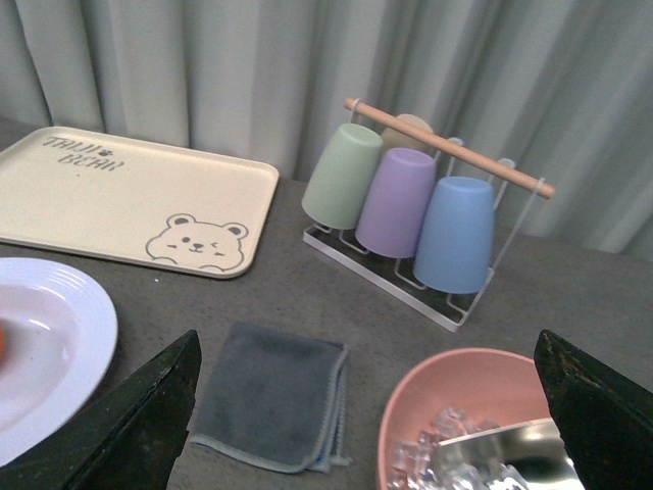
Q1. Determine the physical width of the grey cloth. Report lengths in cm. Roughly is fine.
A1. 13 centimeters.

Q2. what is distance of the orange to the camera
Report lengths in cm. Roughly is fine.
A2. 37 centimeters.

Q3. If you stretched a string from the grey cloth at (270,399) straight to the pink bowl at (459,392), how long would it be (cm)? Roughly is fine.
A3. 16 centimeters.

